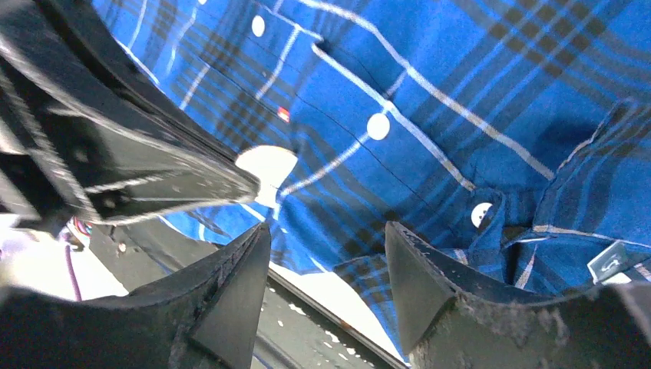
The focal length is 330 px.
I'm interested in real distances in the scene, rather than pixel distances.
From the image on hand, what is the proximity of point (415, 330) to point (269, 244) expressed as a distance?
0.235ft

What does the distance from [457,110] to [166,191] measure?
15.4cm

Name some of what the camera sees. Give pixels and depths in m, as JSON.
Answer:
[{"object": "hem", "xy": [572, 231], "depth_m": 0.129}, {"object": "brooch", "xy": [265, 165], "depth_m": 0.173}]

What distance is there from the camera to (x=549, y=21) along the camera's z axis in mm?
151

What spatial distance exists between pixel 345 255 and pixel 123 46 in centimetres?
36.6

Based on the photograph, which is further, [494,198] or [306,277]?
[306,277]

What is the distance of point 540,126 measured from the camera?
151 mm

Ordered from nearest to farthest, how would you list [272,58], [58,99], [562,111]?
[58,99] → [562,111] → [272,58]

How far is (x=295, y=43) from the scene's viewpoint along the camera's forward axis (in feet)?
0.730

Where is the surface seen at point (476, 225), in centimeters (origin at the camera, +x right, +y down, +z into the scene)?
(7.1, 1.8, 15.8)

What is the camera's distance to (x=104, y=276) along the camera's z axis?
0.410 meters

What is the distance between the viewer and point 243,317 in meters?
0.104

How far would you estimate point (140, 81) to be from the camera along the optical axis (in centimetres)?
15.7

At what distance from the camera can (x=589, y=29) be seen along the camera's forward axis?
0.475ft

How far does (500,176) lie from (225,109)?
7.49 inches

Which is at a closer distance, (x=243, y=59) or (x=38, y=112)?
(x=38, y=112)

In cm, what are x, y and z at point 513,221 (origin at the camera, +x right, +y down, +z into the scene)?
(8.4, 1.5, 14.9)

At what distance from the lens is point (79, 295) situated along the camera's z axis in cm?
42.9
